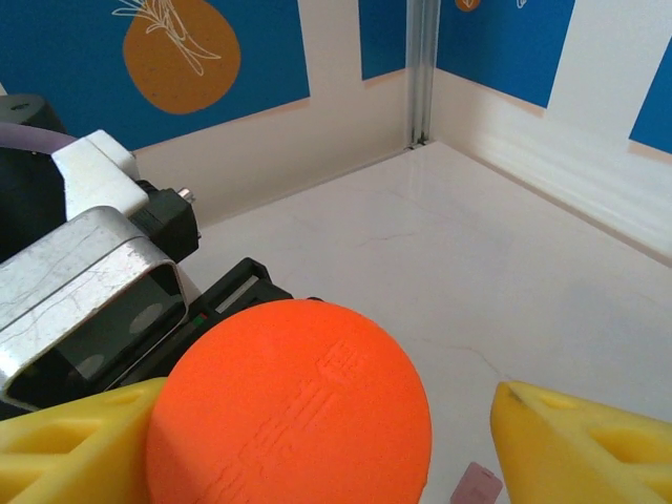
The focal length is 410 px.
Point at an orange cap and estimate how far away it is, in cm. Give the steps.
Position in the image: (295, 404)
Edge pixels: (158, 402), (426, 402)
Size in pixels = 426 − 158 = 268 px
Real size ≈ 4.8 cm
Depth = focal length × real size ÷ size in pixels = 410 × 4.8 ÷ 268 = 7.3 cm
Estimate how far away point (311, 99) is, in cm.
72.6
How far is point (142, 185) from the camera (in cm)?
11.5
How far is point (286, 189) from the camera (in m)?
0.803
